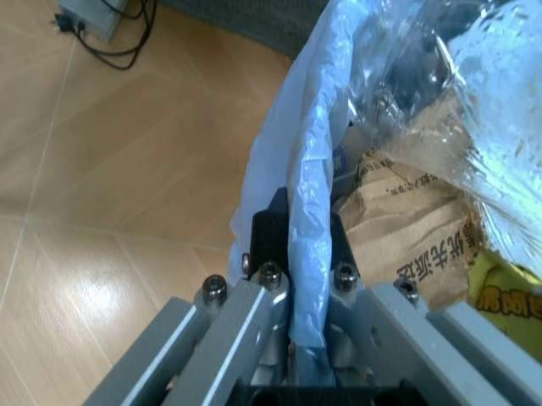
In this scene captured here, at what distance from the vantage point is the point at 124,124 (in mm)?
801

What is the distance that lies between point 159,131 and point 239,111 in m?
0.26

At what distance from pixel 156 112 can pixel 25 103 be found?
32.7cm

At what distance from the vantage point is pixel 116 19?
84.2cm

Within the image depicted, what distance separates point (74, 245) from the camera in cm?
69.9

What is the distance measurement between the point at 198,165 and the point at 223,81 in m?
0.25

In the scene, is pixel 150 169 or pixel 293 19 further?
pixel 293 19

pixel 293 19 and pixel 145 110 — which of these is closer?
pixel 145 110

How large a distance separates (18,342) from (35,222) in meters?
0.21

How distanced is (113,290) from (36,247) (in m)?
0.20

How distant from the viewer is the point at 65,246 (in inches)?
27.25

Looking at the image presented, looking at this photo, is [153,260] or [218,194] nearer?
[153,260]

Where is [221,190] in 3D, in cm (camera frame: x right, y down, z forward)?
(-14.7, -3.1, 85.0)

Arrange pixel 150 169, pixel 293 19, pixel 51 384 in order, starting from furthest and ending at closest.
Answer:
pixel 293 19 > pixel 150 169 > pixel 51 384

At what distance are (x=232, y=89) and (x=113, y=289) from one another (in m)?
0.58

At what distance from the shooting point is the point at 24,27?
776 mm

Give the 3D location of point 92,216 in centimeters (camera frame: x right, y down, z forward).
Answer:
(-46.9, 2.4, 72.5)

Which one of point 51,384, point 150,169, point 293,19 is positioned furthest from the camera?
point 293,19

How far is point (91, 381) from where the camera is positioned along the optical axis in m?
0.64

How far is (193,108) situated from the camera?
880 millimetres

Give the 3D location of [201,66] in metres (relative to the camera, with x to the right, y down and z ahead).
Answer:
(-0.228, -0.347, 0.921)

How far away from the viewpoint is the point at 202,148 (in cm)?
86.1

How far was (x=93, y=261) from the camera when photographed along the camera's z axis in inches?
27.71
